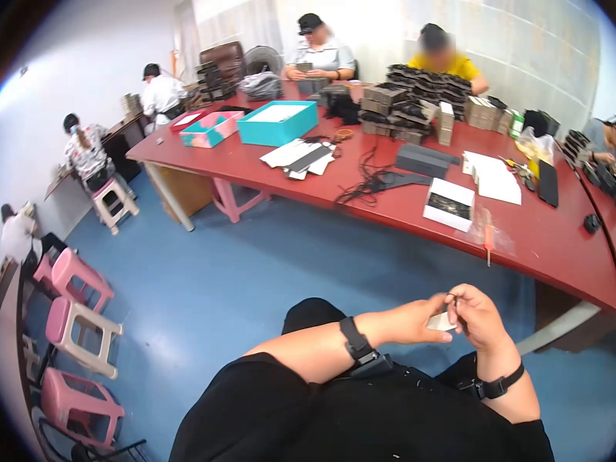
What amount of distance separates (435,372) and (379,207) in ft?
2.641

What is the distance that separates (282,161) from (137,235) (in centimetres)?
163.0

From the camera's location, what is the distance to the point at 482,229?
0.373 metres

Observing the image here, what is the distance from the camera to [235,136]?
2.570ft

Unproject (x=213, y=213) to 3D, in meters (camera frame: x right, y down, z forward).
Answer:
(-0.711, -0.138, 1.684)

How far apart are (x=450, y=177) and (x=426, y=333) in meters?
0.375

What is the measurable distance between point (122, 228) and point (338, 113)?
1.889 m

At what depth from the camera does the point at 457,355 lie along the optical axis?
82.6 cm

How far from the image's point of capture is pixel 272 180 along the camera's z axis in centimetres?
55.9

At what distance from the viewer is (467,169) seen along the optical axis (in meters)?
0.496

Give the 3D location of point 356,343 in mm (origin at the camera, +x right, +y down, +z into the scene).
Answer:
(72, 170, 324)

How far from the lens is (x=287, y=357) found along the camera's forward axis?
13.26 inches

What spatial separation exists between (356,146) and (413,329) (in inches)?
19.54

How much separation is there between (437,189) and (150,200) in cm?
221.1

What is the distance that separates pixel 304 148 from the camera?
0.606 metres

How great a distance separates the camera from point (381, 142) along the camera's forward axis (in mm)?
629

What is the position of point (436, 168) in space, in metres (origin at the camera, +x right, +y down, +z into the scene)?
(0.310, -0.155, 0.502)

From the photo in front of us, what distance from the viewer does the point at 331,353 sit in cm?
33.7
